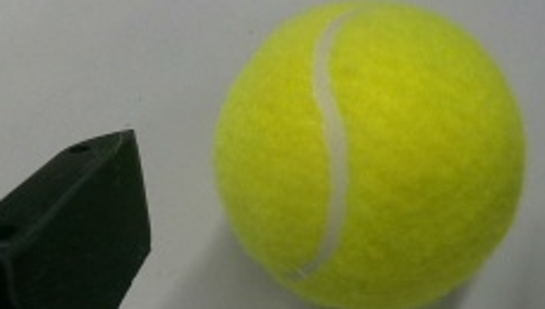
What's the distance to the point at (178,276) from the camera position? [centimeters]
13.7 cm.

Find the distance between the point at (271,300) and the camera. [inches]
5.3 in.

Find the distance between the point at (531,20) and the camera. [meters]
0.175 m.

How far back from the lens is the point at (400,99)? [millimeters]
86 mm.

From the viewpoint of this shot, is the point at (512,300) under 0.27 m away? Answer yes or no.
Yes.

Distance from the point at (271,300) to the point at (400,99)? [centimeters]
7.1 cm.

